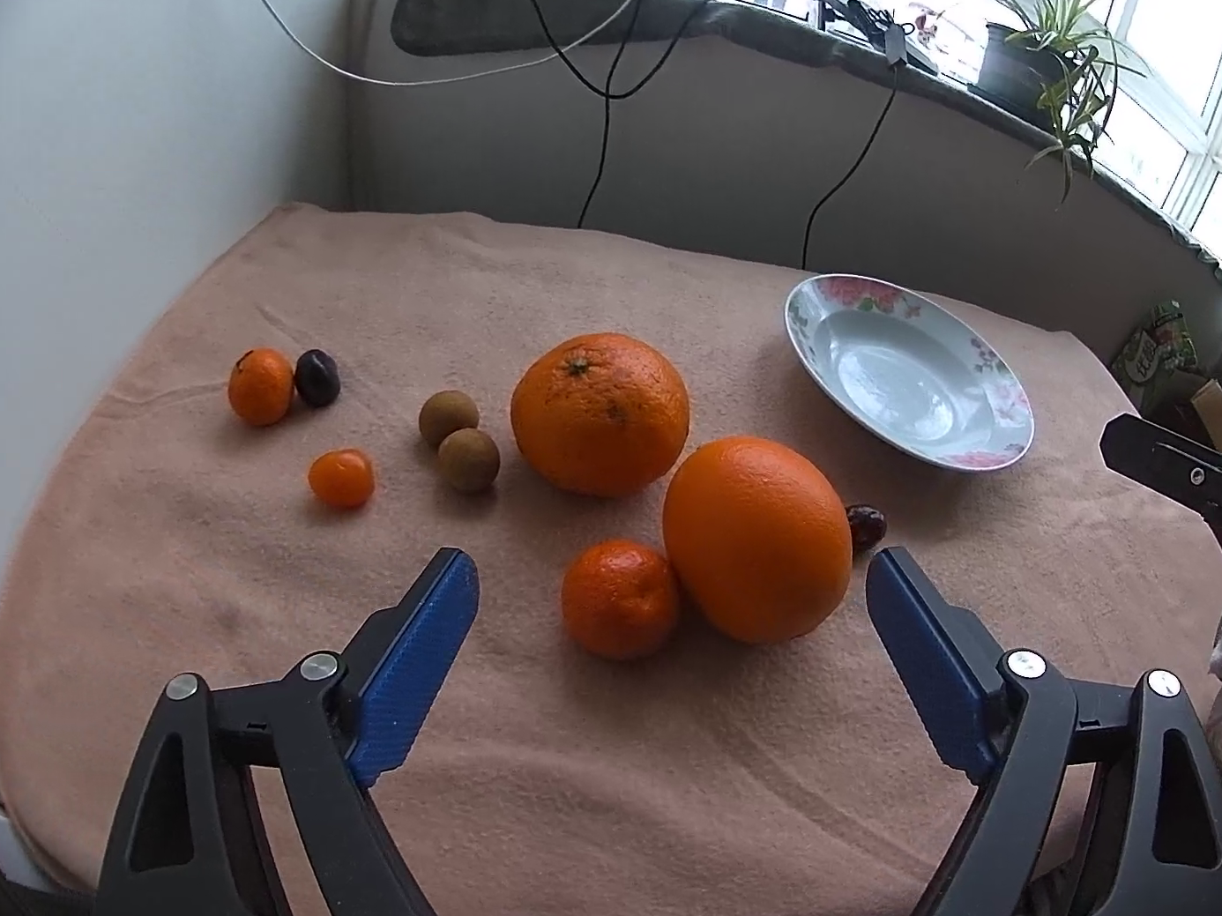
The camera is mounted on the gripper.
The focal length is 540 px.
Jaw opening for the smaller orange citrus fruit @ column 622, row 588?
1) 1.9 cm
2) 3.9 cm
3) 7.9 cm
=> 2)
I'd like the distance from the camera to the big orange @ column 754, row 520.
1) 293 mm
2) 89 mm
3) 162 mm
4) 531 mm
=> 3)
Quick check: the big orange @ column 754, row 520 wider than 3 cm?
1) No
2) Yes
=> 2)
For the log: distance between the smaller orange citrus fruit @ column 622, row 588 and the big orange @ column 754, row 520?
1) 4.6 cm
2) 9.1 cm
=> 1)
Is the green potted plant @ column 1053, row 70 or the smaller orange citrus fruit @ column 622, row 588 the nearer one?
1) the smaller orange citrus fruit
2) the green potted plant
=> 1)
